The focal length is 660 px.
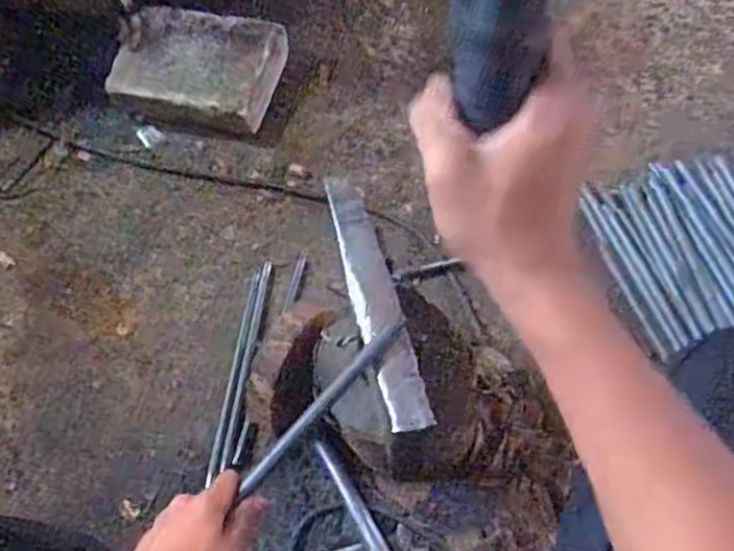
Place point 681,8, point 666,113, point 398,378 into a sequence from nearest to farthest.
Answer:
point 398,378
point 666,113
point 681,8

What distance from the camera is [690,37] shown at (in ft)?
4.179

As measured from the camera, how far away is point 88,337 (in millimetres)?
1087

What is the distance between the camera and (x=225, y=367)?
1019 mm

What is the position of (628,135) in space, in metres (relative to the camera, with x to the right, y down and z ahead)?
(0.447, -0.240, 1.128)

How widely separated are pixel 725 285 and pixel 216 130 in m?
0.862

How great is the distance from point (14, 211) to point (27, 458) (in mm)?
456

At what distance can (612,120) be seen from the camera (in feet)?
3.742

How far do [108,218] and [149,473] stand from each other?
18.34 inches

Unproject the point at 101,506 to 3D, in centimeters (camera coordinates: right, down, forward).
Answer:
(-38.5, 33.6, 96.0)

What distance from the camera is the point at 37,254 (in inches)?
45.40

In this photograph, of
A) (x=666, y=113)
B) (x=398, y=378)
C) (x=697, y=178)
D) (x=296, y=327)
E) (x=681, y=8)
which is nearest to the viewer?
(x=398, y=378)

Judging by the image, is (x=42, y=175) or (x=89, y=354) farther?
(x=42, y=175)

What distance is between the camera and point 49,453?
1.003 meters

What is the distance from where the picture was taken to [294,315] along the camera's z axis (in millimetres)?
855

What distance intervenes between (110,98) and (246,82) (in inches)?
11.12

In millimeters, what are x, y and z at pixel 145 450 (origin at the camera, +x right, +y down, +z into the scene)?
(-329, 260, 982)

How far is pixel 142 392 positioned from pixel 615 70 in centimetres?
100.0

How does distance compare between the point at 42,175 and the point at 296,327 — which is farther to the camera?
the point at 42,175

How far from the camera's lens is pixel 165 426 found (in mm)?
991

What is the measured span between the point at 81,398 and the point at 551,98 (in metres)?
0.949

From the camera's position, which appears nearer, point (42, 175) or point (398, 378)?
point (398, 378)

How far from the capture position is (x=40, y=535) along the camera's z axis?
955mm
